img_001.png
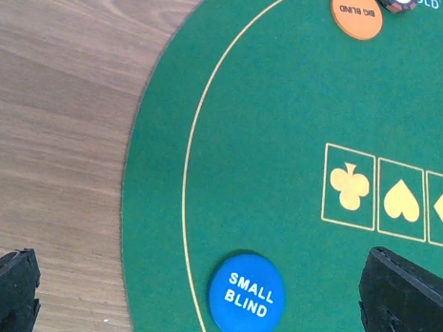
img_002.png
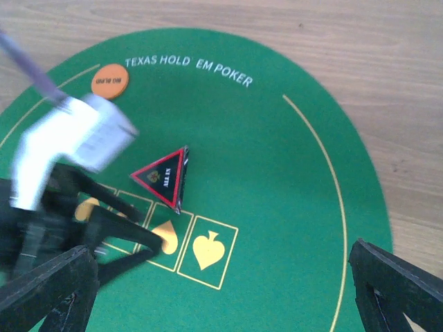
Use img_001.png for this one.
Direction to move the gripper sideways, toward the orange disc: right.
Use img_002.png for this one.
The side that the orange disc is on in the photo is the left.
